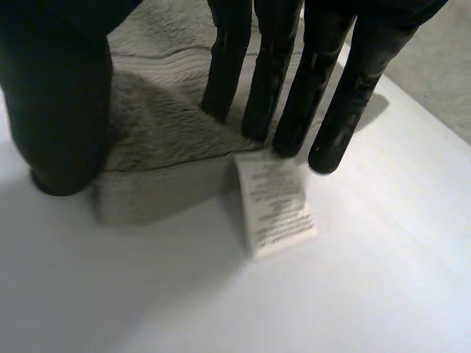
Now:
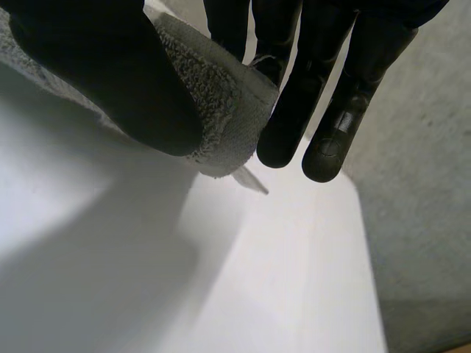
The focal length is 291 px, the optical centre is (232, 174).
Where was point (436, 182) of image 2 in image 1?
out of view
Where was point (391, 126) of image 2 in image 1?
out of view
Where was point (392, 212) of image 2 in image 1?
out of view
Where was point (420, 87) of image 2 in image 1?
out of view
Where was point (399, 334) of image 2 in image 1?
out of view
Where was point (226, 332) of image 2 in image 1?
out of view
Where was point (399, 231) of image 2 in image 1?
out of view
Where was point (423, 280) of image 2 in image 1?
out of view
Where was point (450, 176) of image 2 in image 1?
out of view
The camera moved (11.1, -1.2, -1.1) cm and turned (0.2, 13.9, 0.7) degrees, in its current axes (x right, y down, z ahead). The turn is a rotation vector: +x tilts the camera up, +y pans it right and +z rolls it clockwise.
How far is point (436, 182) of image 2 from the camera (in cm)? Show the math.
Match in image 1: out of view, so can't triangulate
Depth by eye ≈ 67.5 cm
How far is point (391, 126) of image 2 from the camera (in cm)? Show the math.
Match in image 1: out of view, so can't triangulate
Depth by eye ≈ 65.6 cm
